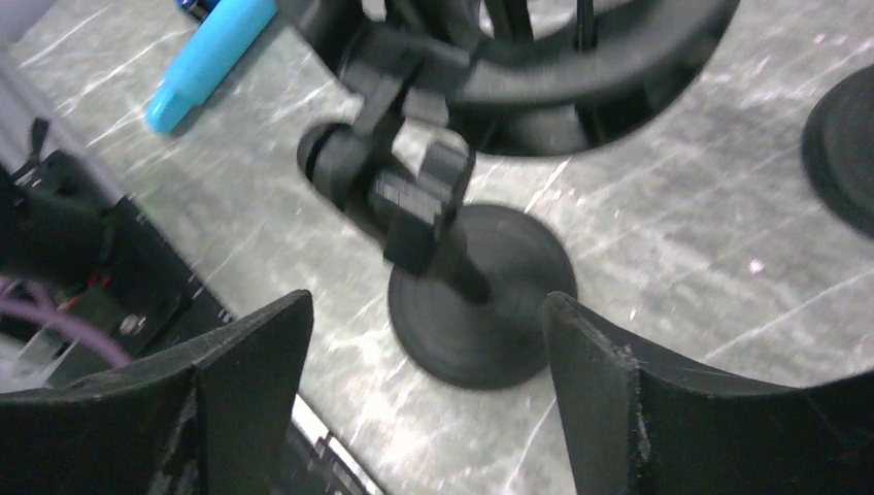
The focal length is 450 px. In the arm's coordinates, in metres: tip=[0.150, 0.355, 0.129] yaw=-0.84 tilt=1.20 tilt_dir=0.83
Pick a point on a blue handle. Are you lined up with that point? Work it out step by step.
Blue handle: at (195, 79)
Going straight down, the gripper lands at: (482, 337)
Error right in the picture ≈ -0.218 m
Error up in the picture ≈ 0.201 m
Picture right, in the arm's axes = (cos(yaw), sin(yaw)) = (cos(-0.84), sin(-0.84)) = (0.667, -0.745)
Picture up, in the arm's axes = (-sin(yaw), cos(yaw)) = (0.745, 0.667)
Move = error right * picture right + error up * picture up = -0.218 * (0.667, -0.745) + 0.201 * (0.745, 0.667) = (0.004, 0.296) m
Goal = tip + move = (0.150, 0.355) + (0.004, 0.296) = (0.154, 0.651) m
Distance to move = sqrt(0.004^2 + 0.296^2) = 0.296 m
Lined up (within 0.02 m)? 0.296 >= 0.02, so no
